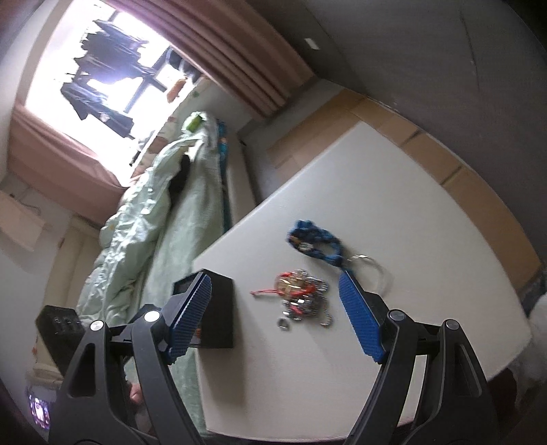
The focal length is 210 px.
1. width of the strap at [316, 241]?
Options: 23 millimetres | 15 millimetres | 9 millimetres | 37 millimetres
37 millimetres
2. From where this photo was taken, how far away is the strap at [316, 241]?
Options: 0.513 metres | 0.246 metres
0.246 metres
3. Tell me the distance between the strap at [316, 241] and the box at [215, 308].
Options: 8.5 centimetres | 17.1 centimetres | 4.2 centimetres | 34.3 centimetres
17.1 centimetres
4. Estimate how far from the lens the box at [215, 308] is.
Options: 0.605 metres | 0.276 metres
0.276 metres
